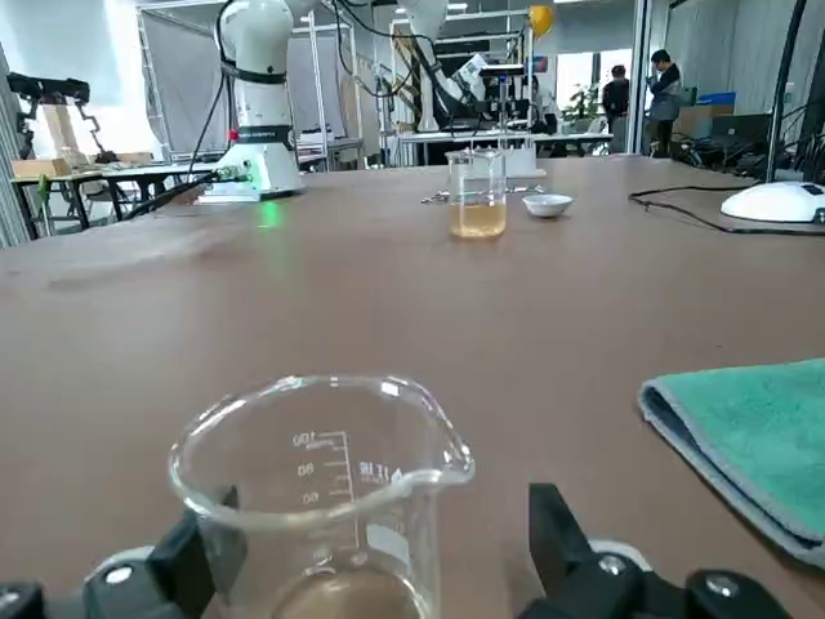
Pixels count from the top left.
Relative to the jaws, the side-to-side position of the green cloth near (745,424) is 144 mm to the right.
